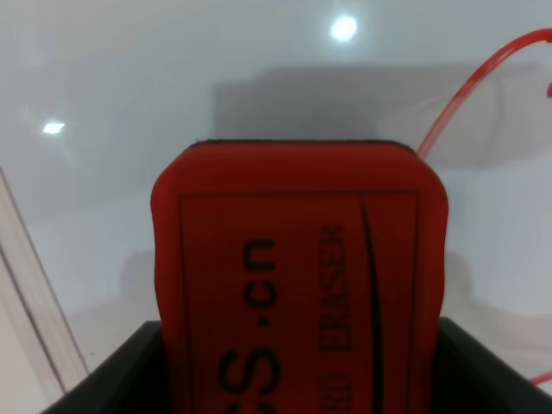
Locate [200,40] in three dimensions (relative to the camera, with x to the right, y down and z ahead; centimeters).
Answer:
(-2.2, -4.8, 15.4)

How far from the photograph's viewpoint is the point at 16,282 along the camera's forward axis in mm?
175

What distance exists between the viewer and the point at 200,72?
156mm

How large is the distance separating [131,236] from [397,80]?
95mm

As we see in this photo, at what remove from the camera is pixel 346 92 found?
0.155 meters

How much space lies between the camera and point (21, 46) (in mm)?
157

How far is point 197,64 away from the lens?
155 millimetres

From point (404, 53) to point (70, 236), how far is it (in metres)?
0.118

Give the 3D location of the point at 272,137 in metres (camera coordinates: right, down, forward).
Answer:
(-0.001, -0.020, 0.160)

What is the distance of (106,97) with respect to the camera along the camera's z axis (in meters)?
0.159

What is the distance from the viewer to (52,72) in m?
0.158

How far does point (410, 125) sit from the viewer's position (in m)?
0.157

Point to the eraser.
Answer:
[297, 276]

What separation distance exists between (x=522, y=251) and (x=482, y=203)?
2.0 cm

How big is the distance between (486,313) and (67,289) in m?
0.137
